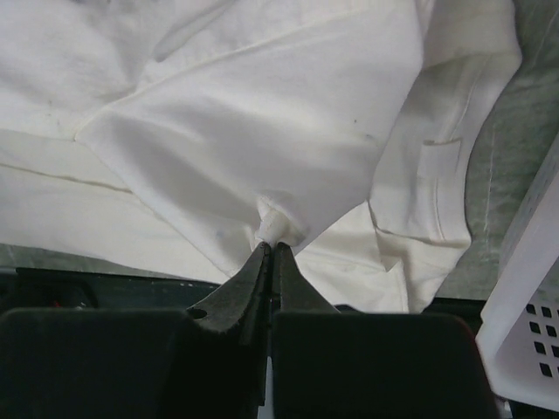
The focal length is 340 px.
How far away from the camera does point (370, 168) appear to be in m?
0.211

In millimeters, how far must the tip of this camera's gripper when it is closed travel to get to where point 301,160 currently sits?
83

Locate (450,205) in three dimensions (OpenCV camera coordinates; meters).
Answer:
(0.127, -0.002, 0.265)

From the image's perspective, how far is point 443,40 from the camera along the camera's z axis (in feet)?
0.677

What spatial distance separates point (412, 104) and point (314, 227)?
5.09 inches

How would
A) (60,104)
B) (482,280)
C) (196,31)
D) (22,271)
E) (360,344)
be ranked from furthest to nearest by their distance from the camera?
1. (22,271)
2. (482,280)
3. (60,104)
4. (196,31)
5. (360,344)

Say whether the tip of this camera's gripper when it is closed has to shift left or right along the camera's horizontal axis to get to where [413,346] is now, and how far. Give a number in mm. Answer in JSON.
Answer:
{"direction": "right", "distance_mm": 17}

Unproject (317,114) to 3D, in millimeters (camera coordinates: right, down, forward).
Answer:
(19, -57, 209)

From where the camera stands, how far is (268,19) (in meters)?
0.201

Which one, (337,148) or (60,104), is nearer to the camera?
(337,148)

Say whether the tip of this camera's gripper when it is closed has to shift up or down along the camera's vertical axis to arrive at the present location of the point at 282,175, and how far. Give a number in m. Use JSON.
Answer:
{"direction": "up", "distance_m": 0.039}

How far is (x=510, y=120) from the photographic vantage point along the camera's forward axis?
0.728 feet

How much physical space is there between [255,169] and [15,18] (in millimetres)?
207

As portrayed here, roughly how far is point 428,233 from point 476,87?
119 mm

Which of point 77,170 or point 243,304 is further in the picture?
point 77,170

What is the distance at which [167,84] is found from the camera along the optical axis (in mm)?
230

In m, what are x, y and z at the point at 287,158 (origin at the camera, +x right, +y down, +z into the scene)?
(0.001, -0.031, 0.217)

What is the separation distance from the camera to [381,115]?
0.662 feet

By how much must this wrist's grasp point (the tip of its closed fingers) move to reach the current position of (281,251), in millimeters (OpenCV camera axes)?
(3, -2, -21)

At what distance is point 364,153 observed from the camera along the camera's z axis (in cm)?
20.8

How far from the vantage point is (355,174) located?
21.2cm

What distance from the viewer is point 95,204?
1.185 ft

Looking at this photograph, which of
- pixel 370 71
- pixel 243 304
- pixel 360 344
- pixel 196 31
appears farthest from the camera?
pixel 196 31

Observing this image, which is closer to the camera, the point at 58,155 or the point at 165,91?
the point at 165,91

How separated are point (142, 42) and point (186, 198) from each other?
111 mm

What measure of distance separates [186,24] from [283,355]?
23.7cm
